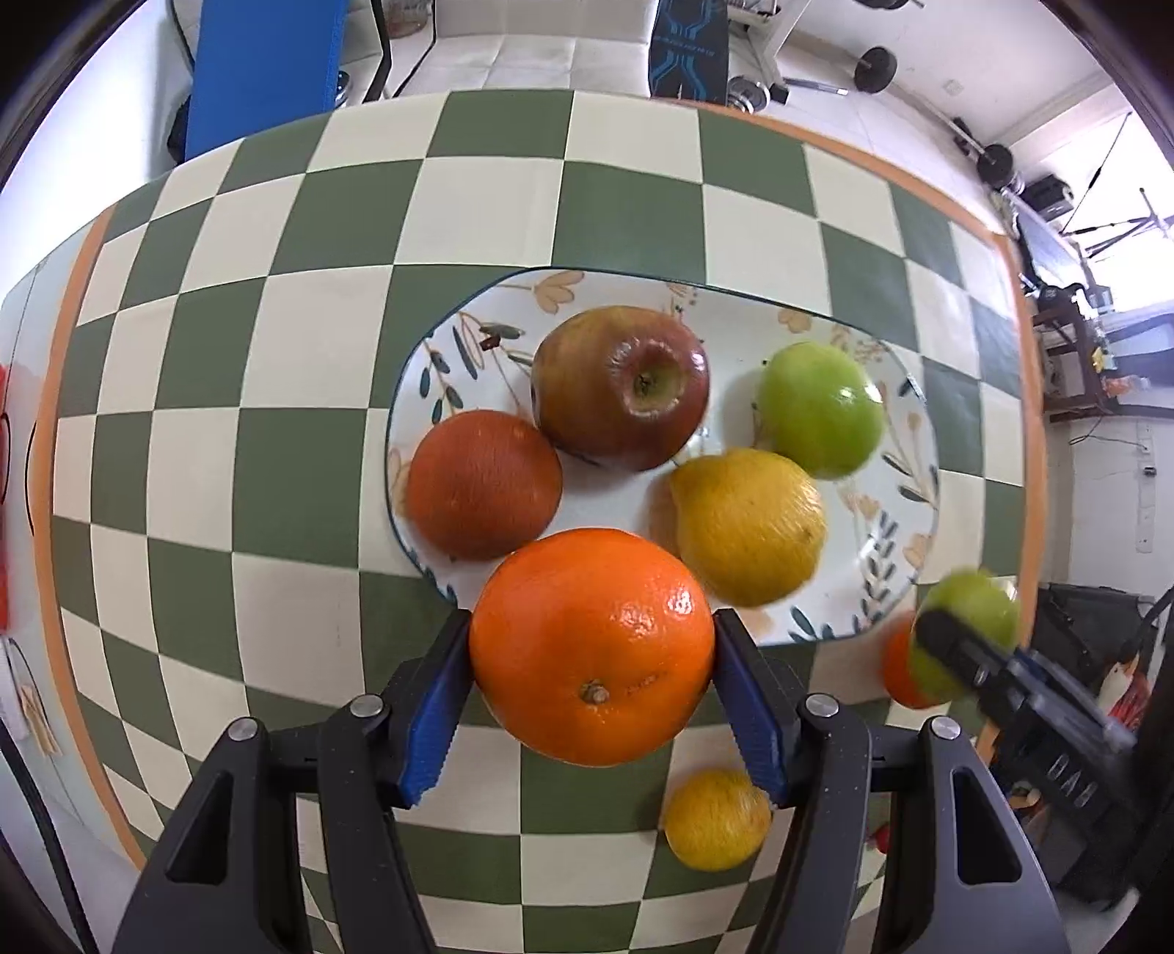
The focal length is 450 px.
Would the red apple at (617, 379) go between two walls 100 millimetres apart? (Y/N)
Y
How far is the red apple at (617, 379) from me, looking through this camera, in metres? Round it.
0.14
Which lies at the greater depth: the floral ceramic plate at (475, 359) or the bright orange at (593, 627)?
floral ceramic plate
